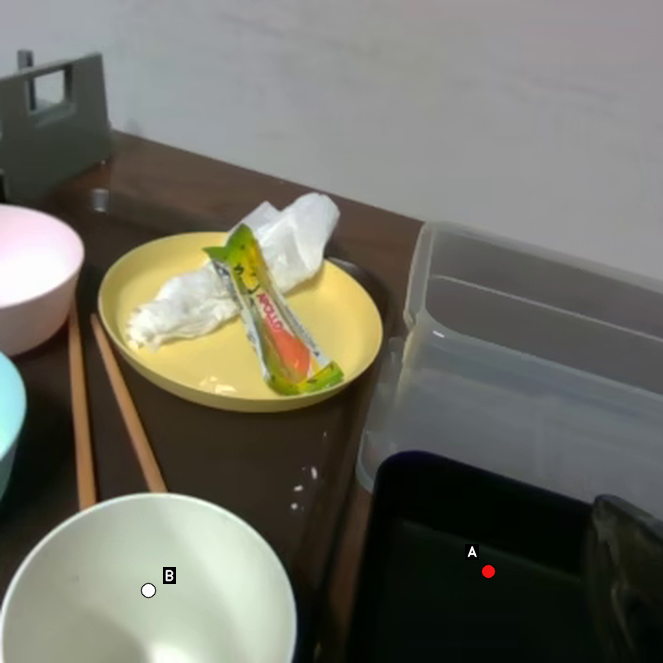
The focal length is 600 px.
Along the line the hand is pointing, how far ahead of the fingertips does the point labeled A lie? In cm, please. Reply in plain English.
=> The point labeled A: 13.9 centimeters.
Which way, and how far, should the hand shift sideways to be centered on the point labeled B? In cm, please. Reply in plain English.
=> It's 4.8 centimeters left.
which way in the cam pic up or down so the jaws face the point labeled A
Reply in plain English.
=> Shift down, then it points at the point labeled A.
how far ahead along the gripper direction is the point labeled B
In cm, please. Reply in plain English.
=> Looks like 8.4 centimeters.
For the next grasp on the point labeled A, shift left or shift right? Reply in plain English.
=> Right, judging by the image.
